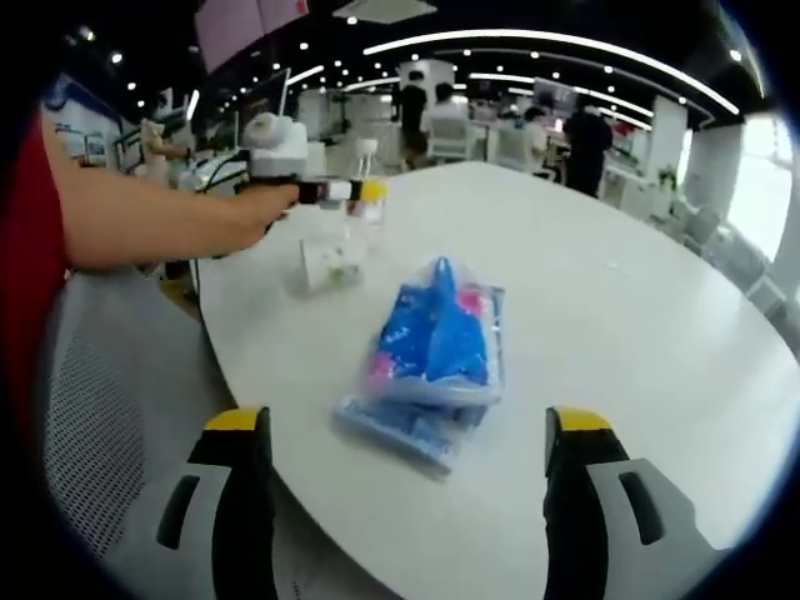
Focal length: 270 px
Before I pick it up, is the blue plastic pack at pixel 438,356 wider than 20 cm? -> no
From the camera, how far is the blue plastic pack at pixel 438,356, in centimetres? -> approximately 19.1 cm
